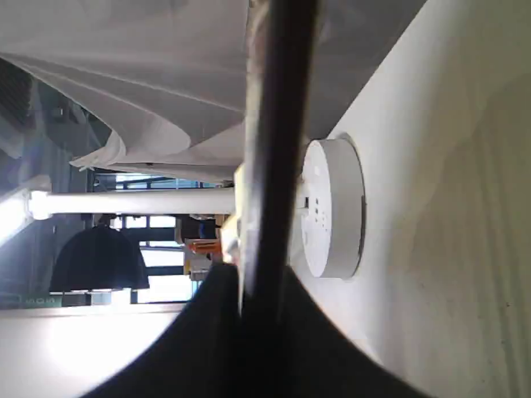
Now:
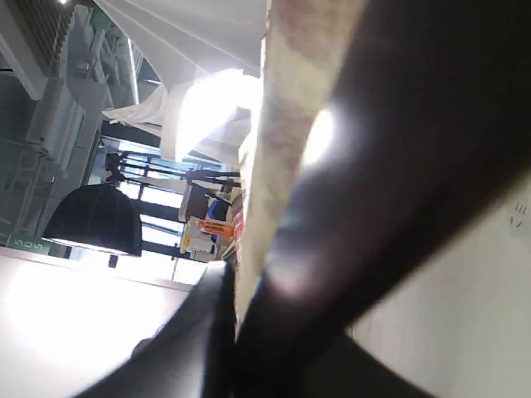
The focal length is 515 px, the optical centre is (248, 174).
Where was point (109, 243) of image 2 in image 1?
[114, 282]
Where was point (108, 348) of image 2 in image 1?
hidden
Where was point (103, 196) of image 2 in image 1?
[99, 238]
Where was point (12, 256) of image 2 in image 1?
[28, 315]
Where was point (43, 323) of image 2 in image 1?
[71, 372]
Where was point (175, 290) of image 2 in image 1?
hidden
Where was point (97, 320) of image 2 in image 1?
[122, 357]
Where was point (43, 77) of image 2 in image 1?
[18, 133]
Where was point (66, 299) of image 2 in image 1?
[88, 344]
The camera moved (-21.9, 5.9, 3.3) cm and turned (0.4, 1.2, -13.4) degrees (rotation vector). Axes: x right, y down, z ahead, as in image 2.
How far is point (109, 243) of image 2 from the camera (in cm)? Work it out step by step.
In image 1: (114, 282)
Lens distortion: small
With the camera's turn undone = (114, 282) rotated by (-0.4, -1.2, 13.4) degrees = (80, 251)
Disparity in x = 80 - 109 = -29 px
Pixels from centre = 80 - 248 = -168 px
Depth = (focal length * move right - pixels from centre * move ahead) / disparity = (515 * (-21.9) - (-168) * 3.3) / (-29) = (-11278.5 - (-554.4)) / (-29) = -10724.1 / (-29) = 369.8 cm
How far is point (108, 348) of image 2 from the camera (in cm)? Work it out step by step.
In image 1: hidden, so can't triangulate
Depth ≈ 378.8 cm
